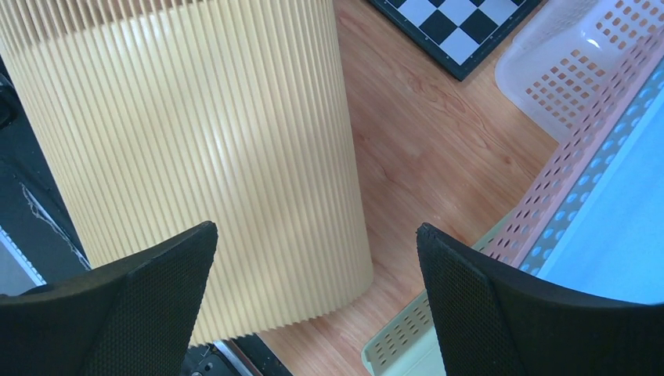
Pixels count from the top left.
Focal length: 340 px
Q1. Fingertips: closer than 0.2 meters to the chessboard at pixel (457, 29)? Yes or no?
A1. no

